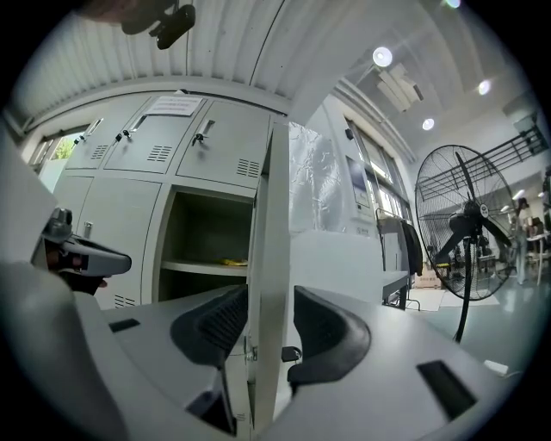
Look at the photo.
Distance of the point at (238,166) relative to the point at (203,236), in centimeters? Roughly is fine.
41 cm
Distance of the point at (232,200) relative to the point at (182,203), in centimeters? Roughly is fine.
22 cm
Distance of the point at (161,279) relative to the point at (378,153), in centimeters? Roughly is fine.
562 cm
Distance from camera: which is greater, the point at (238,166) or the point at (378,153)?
the point at (378,153)
